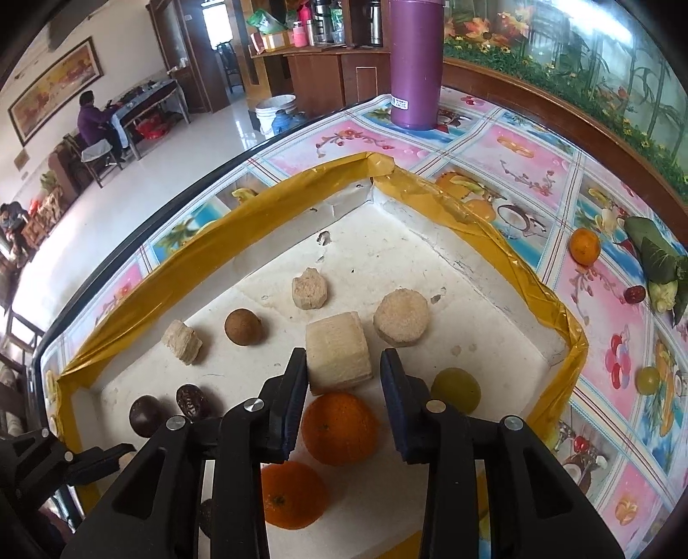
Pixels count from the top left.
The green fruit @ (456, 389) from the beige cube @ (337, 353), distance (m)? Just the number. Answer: 0.059
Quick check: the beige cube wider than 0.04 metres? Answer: No
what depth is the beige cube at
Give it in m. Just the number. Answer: 0.109
